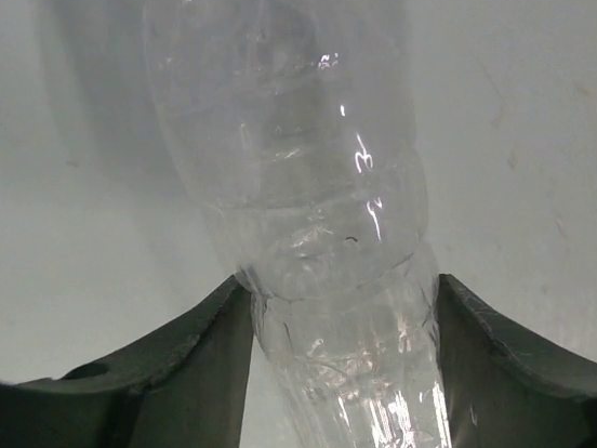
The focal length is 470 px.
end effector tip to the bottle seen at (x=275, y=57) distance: 7.6 cm.
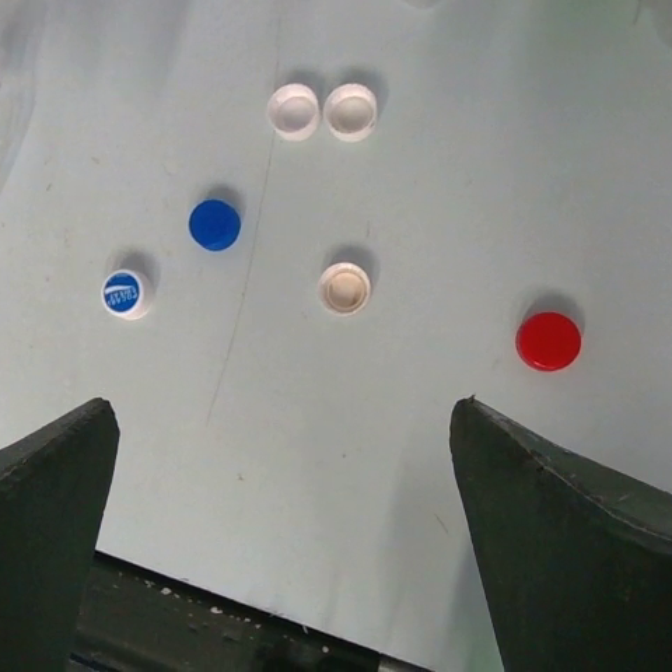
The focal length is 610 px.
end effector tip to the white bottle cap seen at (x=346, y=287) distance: 21.2 cm.
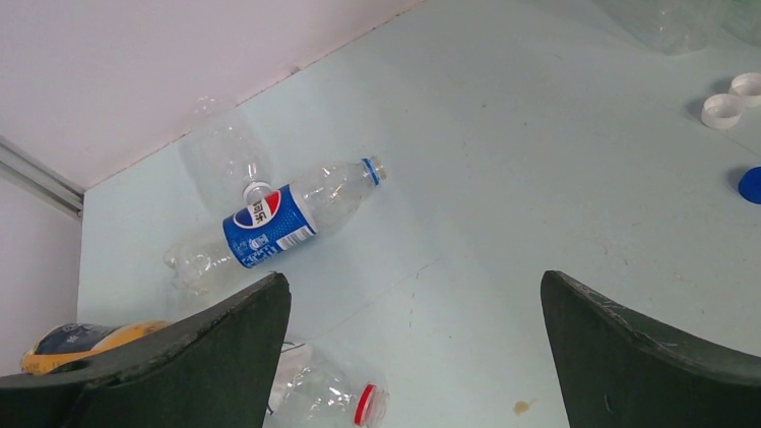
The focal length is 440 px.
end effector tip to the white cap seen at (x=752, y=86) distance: 42.2 cm.
